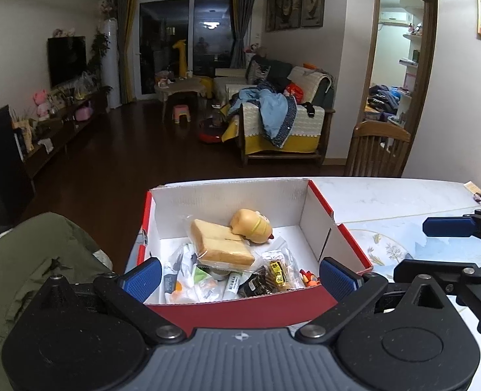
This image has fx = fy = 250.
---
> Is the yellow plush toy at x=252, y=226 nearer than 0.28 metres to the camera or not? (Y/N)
N
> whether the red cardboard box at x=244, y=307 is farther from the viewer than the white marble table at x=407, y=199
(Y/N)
N
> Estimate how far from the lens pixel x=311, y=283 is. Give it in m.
0.342 metres
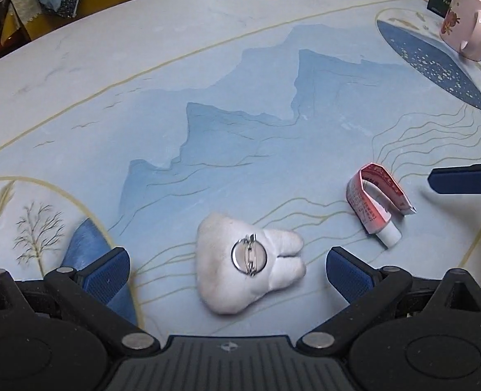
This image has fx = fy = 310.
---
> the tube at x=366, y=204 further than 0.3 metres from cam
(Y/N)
N
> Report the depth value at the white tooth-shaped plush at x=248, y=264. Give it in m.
0.145 metres
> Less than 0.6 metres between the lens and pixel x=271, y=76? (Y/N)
Y
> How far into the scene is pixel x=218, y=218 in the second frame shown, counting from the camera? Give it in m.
0.165 metres
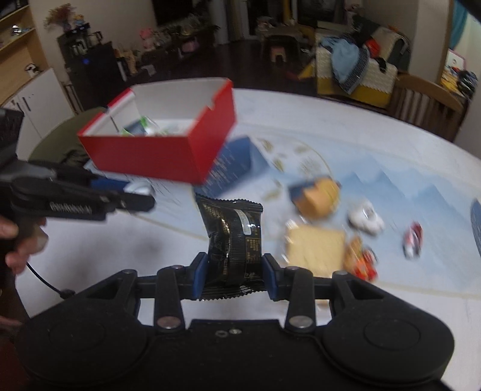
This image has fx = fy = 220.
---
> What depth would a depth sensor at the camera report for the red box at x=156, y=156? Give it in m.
0.352 metres
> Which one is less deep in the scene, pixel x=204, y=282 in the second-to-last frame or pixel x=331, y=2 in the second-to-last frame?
pixel x=204, y=282 in the second-to-last frame
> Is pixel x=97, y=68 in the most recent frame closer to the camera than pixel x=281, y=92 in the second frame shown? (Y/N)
N
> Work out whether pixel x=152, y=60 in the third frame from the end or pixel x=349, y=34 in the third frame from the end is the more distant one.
pixel x=152, y=60 in the third frame from the end
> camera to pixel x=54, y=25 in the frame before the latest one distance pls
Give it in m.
1.274 metres
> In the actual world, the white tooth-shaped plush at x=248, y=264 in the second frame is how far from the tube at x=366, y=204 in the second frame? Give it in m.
0.080 metres
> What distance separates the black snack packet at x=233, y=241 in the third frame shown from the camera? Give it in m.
0.137 metres
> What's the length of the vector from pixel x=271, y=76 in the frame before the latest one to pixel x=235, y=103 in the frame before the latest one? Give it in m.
0.050 metres
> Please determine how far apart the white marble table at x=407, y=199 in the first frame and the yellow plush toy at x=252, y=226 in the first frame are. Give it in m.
0.506 metres
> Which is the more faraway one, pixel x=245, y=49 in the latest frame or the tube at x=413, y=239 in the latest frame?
pixel x=245, y=49 in the latest frame
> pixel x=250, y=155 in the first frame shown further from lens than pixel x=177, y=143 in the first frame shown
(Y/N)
N
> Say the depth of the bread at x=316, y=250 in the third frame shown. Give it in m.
0.270 metres
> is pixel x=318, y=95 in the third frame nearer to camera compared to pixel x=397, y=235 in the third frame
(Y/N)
N
